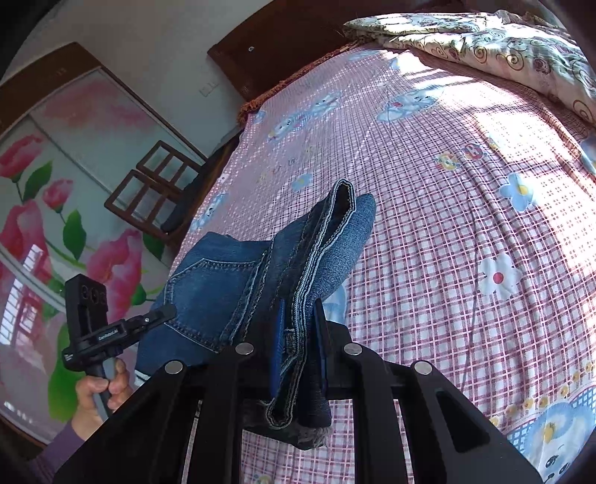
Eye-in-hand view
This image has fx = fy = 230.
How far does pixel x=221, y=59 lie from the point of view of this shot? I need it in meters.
around 1.165 m
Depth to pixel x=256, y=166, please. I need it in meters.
around 0.657 m
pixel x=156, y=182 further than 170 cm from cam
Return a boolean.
false
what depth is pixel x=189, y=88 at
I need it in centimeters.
around 140.5 cm
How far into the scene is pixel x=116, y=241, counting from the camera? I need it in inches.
around 45.1 in
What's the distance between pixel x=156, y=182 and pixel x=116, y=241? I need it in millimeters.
around 467 mm
